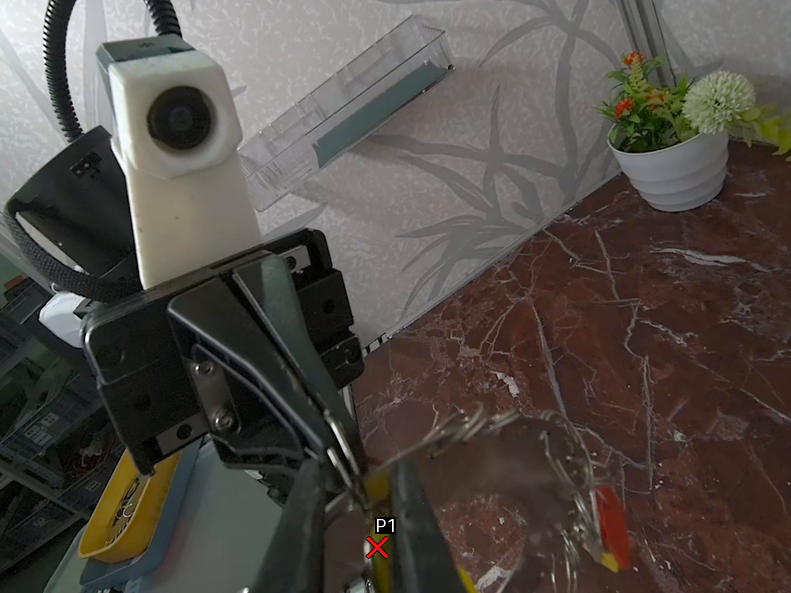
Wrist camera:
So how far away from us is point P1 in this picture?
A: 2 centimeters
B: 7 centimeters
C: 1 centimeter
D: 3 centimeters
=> B: 7 centimeters
